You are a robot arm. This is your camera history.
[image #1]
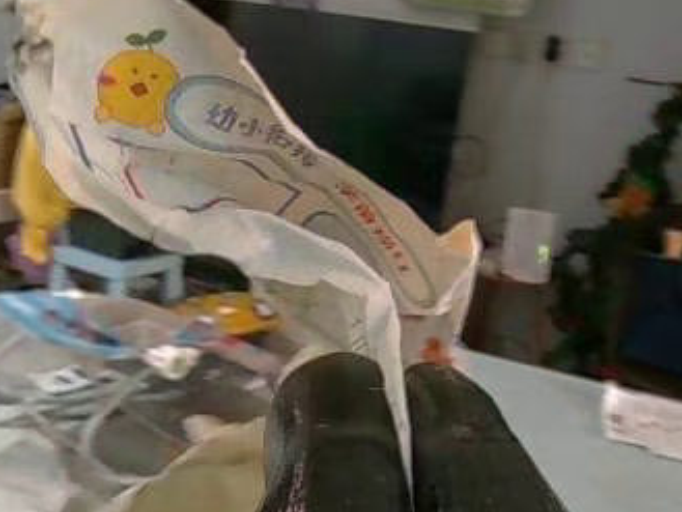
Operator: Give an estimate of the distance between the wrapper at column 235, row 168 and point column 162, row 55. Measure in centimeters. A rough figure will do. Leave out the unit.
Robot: 3
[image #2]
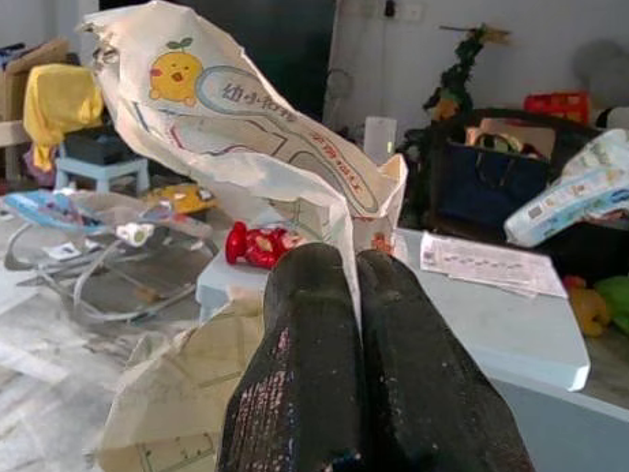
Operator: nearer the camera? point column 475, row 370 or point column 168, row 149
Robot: point column 475, row 370
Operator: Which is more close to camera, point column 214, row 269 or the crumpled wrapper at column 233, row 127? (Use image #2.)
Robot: crumpled wrapper at column 233, row 127
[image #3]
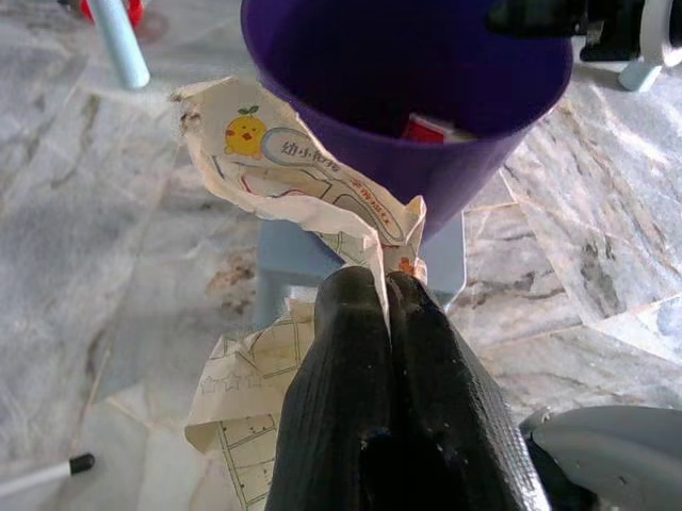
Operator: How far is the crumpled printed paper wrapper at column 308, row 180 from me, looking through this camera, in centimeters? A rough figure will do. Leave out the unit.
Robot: 12
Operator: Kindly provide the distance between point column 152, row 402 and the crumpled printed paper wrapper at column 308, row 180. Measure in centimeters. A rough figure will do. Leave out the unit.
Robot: 80
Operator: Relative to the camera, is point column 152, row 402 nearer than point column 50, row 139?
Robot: Yes.
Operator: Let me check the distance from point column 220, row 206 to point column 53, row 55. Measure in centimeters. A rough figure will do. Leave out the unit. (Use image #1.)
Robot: 5
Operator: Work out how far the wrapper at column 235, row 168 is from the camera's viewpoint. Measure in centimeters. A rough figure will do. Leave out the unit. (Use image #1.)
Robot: 12
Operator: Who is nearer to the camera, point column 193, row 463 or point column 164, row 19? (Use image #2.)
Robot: point column 193, row 463
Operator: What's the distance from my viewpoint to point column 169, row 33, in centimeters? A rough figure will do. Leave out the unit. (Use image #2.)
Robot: 14
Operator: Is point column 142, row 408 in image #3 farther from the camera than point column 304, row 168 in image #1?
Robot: Yes.
